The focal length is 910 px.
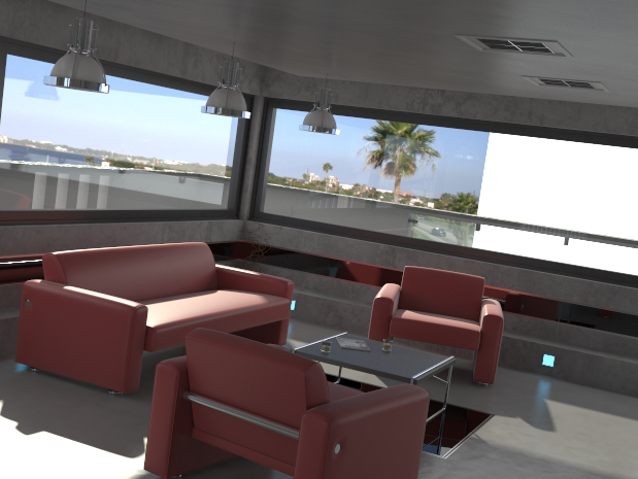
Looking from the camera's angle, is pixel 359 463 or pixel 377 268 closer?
pixel 359 463

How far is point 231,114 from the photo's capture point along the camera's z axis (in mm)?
6920

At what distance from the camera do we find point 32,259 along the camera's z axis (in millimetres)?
7639

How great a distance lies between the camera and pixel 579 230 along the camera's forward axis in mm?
9573

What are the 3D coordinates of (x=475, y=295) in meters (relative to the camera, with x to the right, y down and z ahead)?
(1.53, 0.54, 9.01)

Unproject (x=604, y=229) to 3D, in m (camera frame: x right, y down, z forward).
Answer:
(2.91, -0.11, 9.48)

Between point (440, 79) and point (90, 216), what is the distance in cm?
341

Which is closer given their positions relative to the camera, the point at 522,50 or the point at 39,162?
the point at 522,50

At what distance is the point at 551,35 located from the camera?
4.75m

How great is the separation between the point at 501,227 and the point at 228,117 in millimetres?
3318

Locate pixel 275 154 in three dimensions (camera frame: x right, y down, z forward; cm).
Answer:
(-52, -103, 1097)

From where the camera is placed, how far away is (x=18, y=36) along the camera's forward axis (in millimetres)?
7074

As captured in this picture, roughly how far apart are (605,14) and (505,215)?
5971mm

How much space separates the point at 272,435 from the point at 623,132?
5.95 m

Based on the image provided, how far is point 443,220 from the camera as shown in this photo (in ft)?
33.3

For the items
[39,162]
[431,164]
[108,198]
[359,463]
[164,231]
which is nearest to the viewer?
[359,463]

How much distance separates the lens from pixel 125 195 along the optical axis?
894cm

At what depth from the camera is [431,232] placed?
402 inches

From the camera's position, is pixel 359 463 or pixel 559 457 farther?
pixel 559 457

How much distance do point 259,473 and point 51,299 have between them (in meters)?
2.24

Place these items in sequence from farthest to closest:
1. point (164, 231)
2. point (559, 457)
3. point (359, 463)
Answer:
point (164, 231) → point (559, 457) → point (359, 463)

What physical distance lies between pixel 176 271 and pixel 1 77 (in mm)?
2236

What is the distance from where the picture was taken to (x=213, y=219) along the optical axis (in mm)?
10451
